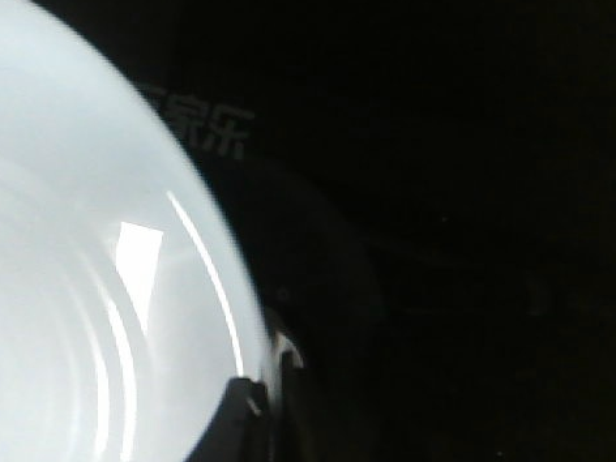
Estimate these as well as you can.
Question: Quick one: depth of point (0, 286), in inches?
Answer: ~5.3 inches

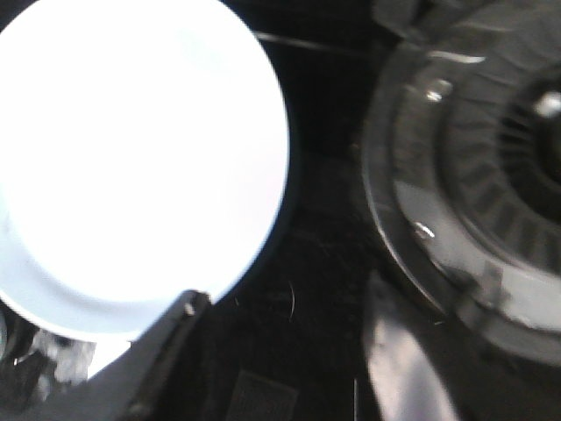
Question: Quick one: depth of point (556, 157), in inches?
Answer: ~6.8 inches

